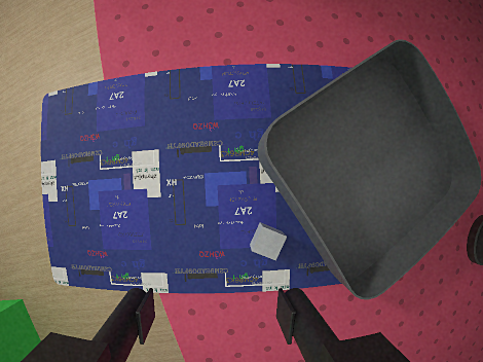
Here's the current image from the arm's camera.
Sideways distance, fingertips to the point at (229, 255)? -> 18 millimetres right
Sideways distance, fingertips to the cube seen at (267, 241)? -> 60 millimetres right
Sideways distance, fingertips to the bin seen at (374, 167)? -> 215 millimetres right
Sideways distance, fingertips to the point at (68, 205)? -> 214 millimetres left
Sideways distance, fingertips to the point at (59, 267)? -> 244 millimetres left
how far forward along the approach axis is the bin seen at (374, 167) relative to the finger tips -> 194 millimetres
